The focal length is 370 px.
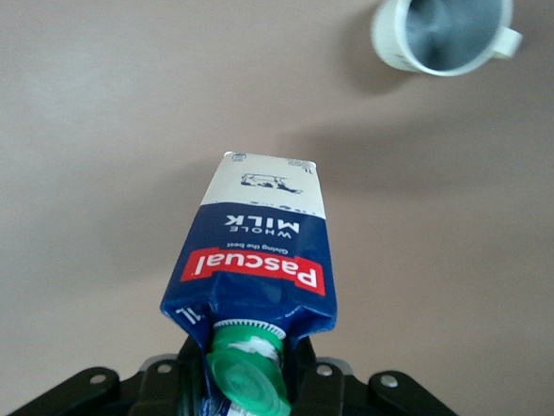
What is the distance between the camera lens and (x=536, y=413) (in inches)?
22.40

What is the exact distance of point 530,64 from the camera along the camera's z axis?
0.38 m

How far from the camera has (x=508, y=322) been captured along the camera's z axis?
50.2 cm

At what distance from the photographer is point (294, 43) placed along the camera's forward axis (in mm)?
373

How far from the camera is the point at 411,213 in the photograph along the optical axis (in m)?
0.44

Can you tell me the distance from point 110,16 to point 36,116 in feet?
0.46

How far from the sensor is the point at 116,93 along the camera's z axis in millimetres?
392

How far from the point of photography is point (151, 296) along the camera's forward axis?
0.49 m

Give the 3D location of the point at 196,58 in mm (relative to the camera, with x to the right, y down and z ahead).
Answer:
(-84, -154, 379)

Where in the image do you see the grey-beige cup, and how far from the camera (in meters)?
(444, 28), 0.358 meters

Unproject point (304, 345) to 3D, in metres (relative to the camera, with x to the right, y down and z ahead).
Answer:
(0.010, 0.051, 0.134)

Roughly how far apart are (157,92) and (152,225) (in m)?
0.16

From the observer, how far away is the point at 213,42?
0.37 metres

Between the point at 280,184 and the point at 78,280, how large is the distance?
15.58 inches

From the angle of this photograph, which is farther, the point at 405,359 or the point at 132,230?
the point at 405,359

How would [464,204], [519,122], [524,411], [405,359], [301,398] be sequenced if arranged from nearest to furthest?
[301,398]
[519,122]
[464,204]
[405,359]
[524,411]

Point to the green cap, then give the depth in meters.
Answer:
(249, 376), 0.126 meters

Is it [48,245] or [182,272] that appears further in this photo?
[48,245]

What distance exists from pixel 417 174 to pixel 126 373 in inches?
19.73
